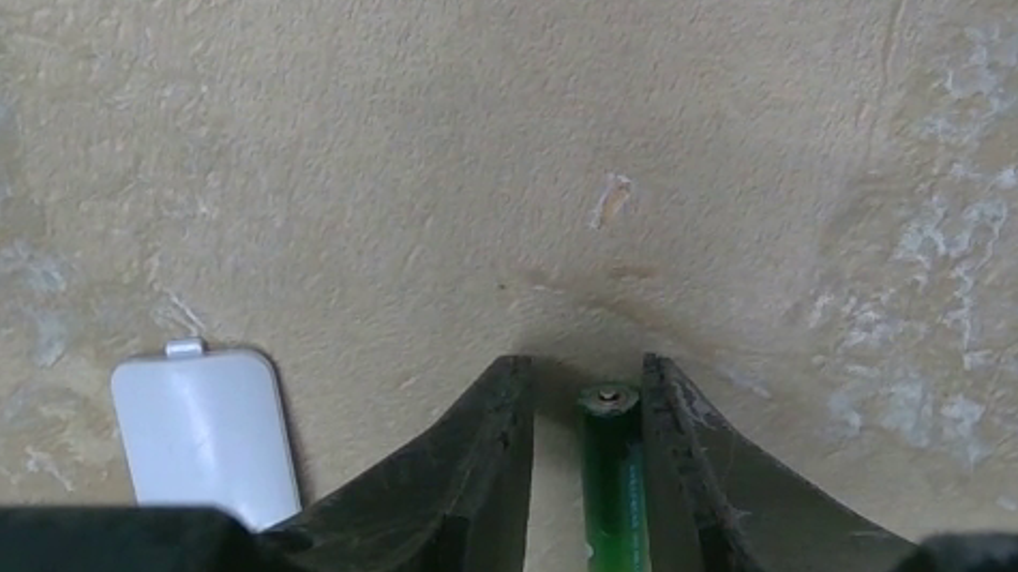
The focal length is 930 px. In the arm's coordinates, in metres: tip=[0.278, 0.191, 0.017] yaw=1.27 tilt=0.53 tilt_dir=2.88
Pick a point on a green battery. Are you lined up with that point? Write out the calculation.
Green battery: pixel (614, 508)
Going straight down, the gripper lands at: (584, 372)
Gap right in the image ~ 0.005 m
Gap up in the image ~ -0.022 m
Image right, in the arm's axes = (cos(yaw), sin(yaw)) = (cos(1.27), sin(1.27)) = (0.296, 0.955)
Image up, in the arm's axes = (-sin(yaw), cos(yaw)) = (-0.955, 0.296)
Move = gap right * image right + gap up * image up = 0.005 * (0.296, 0.955) + (-0.022) * (-0.955, 0.296) = (0.022, -0.002) m
New position = tip + move = (0.278, 0.191) + (0.022, -0.002) = (0.300, 0.189) m
Length of the move = sqrt(0.022**2 + (-0.002)**2) = 0.022 m
Lined up (within 0.02 m)? 0.022 >= 0.02, so no
